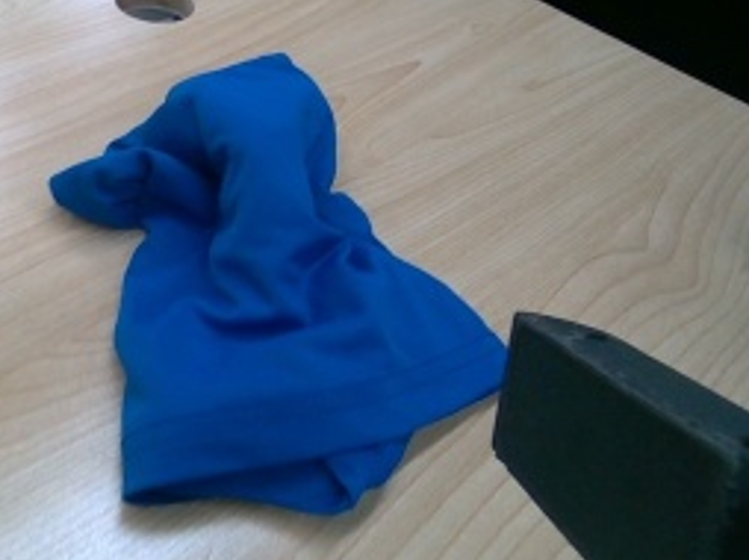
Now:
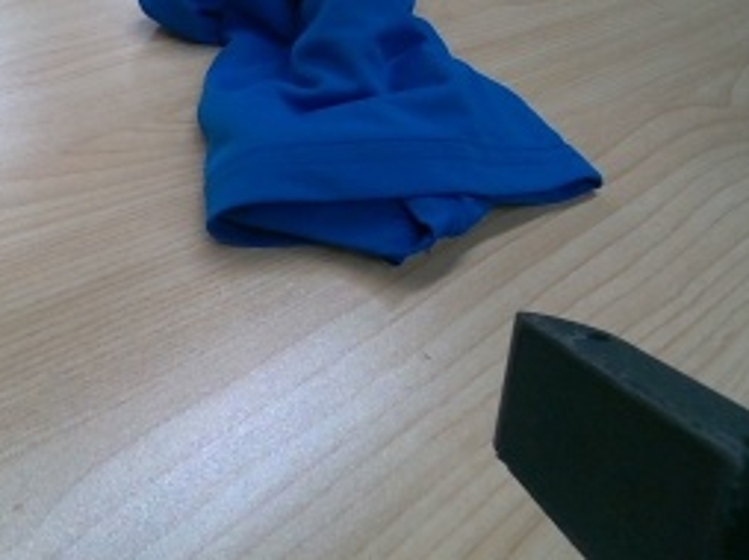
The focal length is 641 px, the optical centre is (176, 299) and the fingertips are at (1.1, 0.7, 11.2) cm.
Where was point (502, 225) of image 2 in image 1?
[427, 439]
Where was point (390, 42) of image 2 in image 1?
[307, 255]
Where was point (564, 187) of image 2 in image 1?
[487, 392]
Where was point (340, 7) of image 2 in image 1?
[253, 225]
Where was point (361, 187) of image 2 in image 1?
[280, 449]
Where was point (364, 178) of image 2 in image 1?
[282, 439]
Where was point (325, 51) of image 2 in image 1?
[242, 269]
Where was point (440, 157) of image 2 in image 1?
[361, 404]
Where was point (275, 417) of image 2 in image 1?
out of view
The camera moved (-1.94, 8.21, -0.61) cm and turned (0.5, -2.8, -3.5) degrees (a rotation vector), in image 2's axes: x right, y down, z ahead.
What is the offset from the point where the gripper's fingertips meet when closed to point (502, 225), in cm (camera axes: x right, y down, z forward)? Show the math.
Same point in image 1: (427, 439)
Lens distortion: small
Without the rotation = (427, 439) rotated by (-0.5, 2.8, 3.5) degrees = (455, 464)
Shift in y = 464 - 225 = 239 px
Pixels from centre = 464 - 299 = 165 px
Depth = (focal length * move down - pixels from centre * move ahead) / shift = (641 * 8.21 - 165 * (-0.61)) / 239 = (5262.61 - (-100.65)) / 239 = 5363.26 / 239 = 22.4 cm
Right of the camera = (x - centre x) * depth / focal length = (502 - 176) * 22.4 / 641 = 11.4 cm
Down from the camera = (y - centre y) * depth / focal length = (225 - 299) * 22.4 / 641 = -2.6 cm
Offset = (right, down, depth) - fingertips = (11.4, -2.6, 22.4) - (1.1, 0.7, 11.2) = (10.3, -3.3, 11.2) cm
Is that point where the fingertips would close? no
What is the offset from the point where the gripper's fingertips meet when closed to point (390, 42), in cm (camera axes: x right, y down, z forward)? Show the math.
Same point in image 1: (307, 255)
Lens distortion: small
Without the rotation = (307, 255) rotated by (-0.5, 2.8, 3.5) degrees = (342, 269)
Shift in y = 269 - 42 = 227 px
Pixels from centre = 269 - 299 = -30 px
Depth = (focal length * move down - pixels from centre * move ahead) / shift = (641 * 8.21 - (-30) * (-0.61)) / 227 = (5262.61 - 18.3) / 227 = 5244.31 / 227 = 23.1 cm
Right of the camera = (x - centre x) * depth / focal length = (390 - 176) * 23.1 / 641 = 7.7 cm
Down from the camera = (y - centre y) * depth / focal length = (42 - 299) * 23.1 / 641 = -9.3 cm
Offset = (right, down, depth) - fingertips = (7.7, -9.3, 23.1) - (1.1, 0.7, 11.2) = (6.6, -10.0, 11.9) cm
Is that point where the fingertips would close? no
